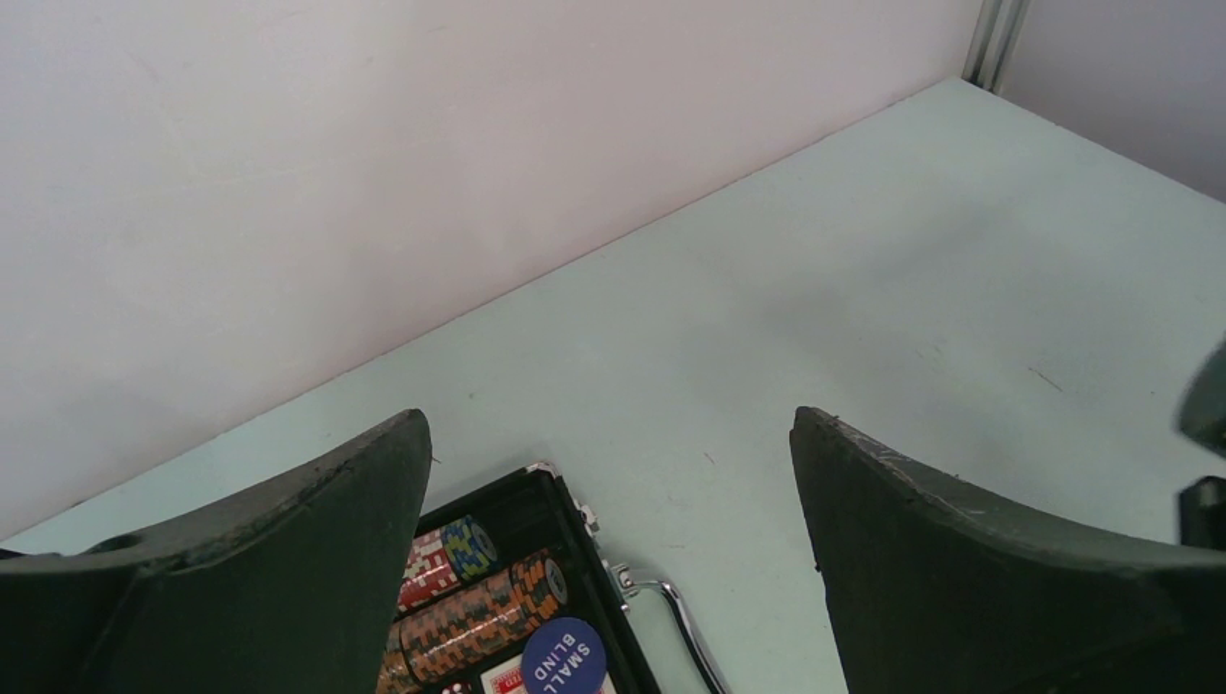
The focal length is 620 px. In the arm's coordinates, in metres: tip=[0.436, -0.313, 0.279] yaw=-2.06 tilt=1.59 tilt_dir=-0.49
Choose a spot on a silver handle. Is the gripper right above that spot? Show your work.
Silver handle: pixel (636, 581)
Going straight down, the gripper lands at: (684, 681)
Gap right in the picture ~ -0.024 m
Gap up in the picture ~ 0.055 m
Picture right, in the arm's axes = (cos(yaw), sin(yaw)) = (cos(-2.06), sin(-2.06)) = (-0.470, -0.883)
Picture up, in the arm's axes = (-sin(yaw), cos(yaw)) = (0.883, -0.470)
Move = gap right * picture right + gap up * picture up = -0.024 * (-0.470, -0.883) + 0.055 * (0.883, -0.470) = (0.060, -0.005) m
Goal = tip + move = (0.436, -0.313) + (0.060, -0.005) = (0.496, -0.318) m
Length of the move = sqrt(0.060**2 + (-0.005)**2) = 0.060 m
Lined up (within 0.02 m)? 0.060 >= 0.02, so no
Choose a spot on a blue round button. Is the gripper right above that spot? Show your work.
Blue round button: pixel (564, 664)
Going straight down, the gripper lands at: (684, 681)
Gap right in the picture ~ -0.063 m
Gap up in the picture ~ 0.005 m
Picture right, in the arm's axes = (cos(yaw), sin(yaw)) = (cos(-2.06), sin(-2.06)) = (-0.470, -0.883)
Picture up, in the arm's axes = (-sin(yaw), cos(yaw)) = (0.883, -0.470)
Move = gap right * picture right + gap up * picture up = -0.063 * (-0.470, -0.883) + 0.005 * (0.883, -0.470) = (0.034, 0.053) m
Goal = tip + move = (0.436, -0.313) + (0.034, 0.053) = (0.470, -0.260) m
Length of the move = sqrt(0.034**2 + 0.053**2) = 0.063 m
Lined up (within 0.02 m)? 0.063 >= 0.02, so no
